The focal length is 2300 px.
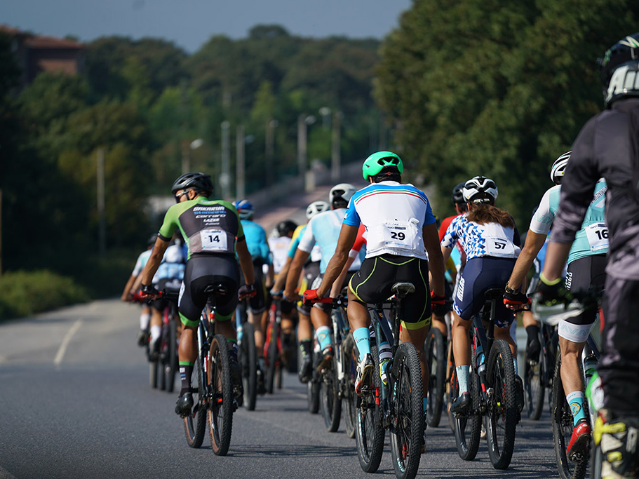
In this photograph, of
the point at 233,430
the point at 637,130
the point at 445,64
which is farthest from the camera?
the point at 445,64

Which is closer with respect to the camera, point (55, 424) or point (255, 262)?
point (55, 424)

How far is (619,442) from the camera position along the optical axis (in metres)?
8.85

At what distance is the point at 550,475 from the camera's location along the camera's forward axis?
564 inches

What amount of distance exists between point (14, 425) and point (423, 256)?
5.84 m

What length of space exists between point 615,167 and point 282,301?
650 inches

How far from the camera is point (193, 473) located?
46.9 feet

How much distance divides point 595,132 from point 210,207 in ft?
24.1

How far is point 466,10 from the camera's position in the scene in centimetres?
7718

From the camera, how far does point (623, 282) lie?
348 inches

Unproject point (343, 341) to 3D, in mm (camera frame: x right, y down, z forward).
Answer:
(182, 774, 17484)

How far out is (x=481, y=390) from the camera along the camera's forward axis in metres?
15.2

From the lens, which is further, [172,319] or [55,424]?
[172,319]

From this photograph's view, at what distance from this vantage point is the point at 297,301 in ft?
68.8

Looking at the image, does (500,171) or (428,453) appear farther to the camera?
(500,171)

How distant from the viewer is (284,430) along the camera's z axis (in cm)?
1919

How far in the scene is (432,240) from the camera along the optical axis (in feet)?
47.9

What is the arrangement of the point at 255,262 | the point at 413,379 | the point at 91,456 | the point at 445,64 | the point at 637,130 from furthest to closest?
the point at 445,64 > the point at 255,262 > the point at 91,456 > the point at 413,379 > the point at 637,130

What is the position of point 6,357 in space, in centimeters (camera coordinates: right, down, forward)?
(-792, 298, 5814)

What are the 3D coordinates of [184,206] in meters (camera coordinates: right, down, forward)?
(-0.96, -0.23, 16.33)

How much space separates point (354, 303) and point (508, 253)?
175 cm

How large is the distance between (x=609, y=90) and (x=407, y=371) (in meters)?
4.13

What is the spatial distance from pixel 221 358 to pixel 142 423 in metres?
4.39
